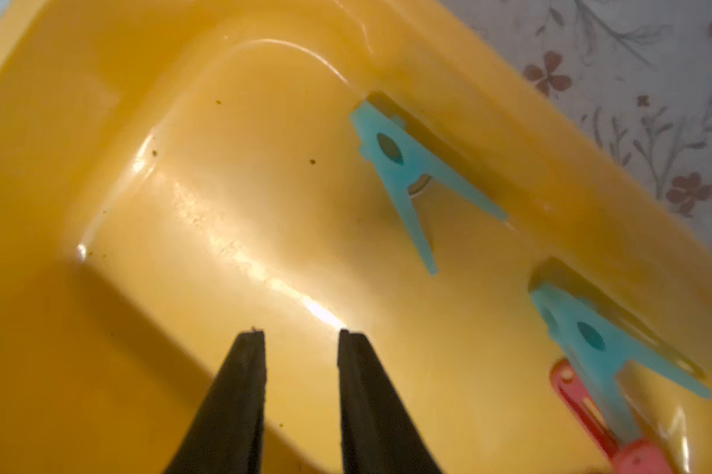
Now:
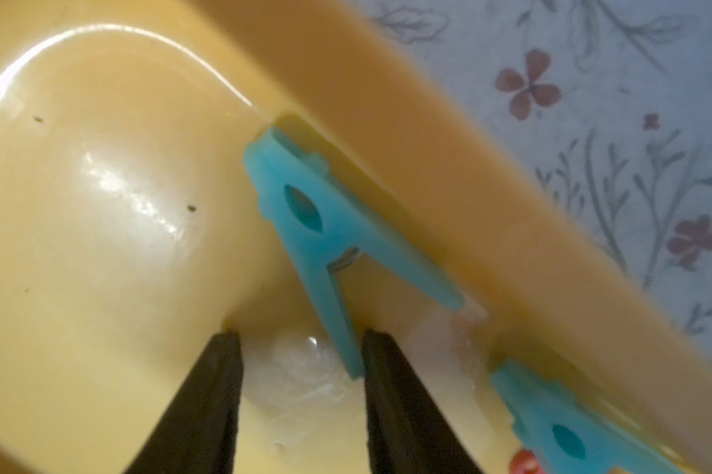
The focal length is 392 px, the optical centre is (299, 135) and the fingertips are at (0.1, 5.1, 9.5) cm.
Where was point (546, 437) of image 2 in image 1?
[573, 332]
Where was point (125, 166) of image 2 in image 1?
[271, 133]
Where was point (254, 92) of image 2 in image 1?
[356, 79]
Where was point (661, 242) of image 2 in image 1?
[661, 193]
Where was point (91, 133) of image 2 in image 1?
[250, 110]
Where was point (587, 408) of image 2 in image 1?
[606, 313]
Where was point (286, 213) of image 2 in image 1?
[378, 152]
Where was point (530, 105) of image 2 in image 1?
[549, 89]
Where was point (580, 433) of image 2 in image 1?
[600, 331]
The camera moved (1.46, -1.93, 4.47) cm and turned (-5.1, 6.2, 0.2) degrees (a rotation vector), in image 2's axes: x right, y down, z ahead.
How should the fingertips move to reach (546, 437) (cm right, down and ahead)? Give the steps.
In image 1: (573, 332)
Lens distortion: small
Without the rotation = (573, 332) rotated by (5.1, -6.2, -0.2) degrees = (506, 278)
Shift in y = 278 - 437 = -159 px
Pixels from centre = 278 - 135 = 143 px
Depth = (focal length * move down - pixels from centre * move ahead) / shift = (392 * (-1.93) - 143 * 4.47) / (-159) = (-756.56 - 639.21) / (-159) = -1395.77 / (-159) = 8.8 cm
Right of the camera ≈ 5.6 cm
Down from the camera ≈ 6.4 cm
Offset = (right, down, depth) - fingertips = (5.6, 6.4, 8.8) - (0.1, 5.1, 9.5) = (5.5, 1.3, -0.7) cm
Between the fingers? no
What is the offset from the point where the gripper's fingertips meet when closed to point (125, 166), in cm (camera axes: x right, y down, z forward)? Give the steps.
In image 1: (271, 133)
Lens distortion: small
Without the rotation = (271, 133) rotated by (5.1, -6.2, -0.2) degrees = (228, 98)
Shift in x = 228 - 125 = 103 px
Pixels from centre = 228 - 299 = -71 px
Depth = (focal length * move right - pixels from centre * move ahead) / shift = (392 * 1.46 - (-71) * 4.47) / 103 = (572.32 - (-317.37)) / 103 = 889.69 / 103 = 8.6 cm
Right of the camera = (x - centre x) * depth / focal length = (125 - 299) * 8.6 / 392 = -3.8 cm
Down from the camera = (y - centre y) * depth / focal length = (166 - 135) * 8.6 / 392 = 0.7 cm
Offset = (right, down, depth) - fingertips = (-3.8, 0.7, 8.6) - (0.1, 5.1, 9.5) = (-3.9, -4.4, -0.9) cm
Between the fingers? no
